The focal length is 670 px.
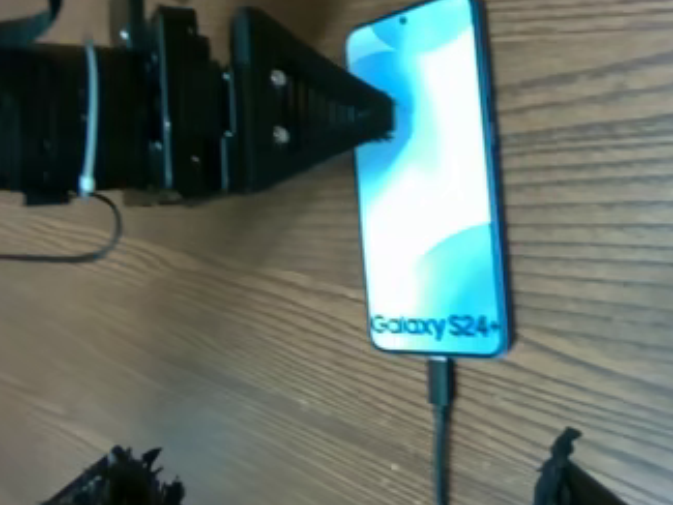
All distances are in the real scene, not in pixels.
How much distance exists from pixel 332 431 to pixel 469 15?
221mm

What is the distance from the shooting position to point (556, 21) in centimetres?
26.5

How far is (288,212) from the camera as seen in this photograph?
375 millimetres

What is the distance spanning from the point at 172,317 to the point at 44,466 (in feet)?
0.860

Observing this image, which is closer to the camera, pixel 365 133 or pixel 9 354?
pixel 365 133

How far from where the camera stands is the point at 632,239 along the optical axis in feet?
0.821

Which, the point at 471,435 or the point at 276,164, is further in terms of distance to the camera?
the point at 471,435

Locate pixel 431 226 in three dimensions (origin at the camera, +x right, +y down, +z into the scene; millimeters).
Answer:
(43, -12, 300)

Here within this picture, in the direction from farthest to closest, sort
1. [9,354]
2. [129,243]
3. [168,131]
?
1. [9,354]
2. [129,243]
3. [168,131]

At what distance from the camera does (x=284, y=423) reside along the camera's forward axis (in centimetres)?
38.9

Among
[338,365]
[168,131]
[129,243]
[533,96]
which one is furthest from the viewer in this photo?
[129,243]

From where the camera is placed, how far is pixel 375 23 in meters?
0.314

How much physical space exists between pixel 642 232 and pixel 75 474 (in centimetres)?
50.4

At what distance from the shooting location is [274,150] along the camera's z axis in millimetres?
246

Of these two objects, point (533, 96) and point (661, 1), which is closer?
point (661, 1)

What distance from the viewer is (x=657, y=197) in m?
0.243

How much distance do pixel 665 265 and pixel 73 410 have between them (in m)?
0.487

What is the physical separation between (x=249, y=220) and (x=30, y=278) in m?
0.311

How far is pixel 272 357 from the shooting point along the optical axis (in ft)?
1.287

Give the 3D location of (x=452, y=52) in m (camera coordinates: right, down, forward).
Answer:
(0.050, -0.086, 0.286)

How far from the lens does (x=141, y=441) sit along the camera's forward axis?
49.5 cm

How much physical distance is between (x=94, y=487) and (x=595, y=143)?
9.06 inches

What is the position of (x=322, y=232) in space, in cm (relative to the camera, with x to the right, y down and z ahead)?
(-0.7, -1.1, 35.8)
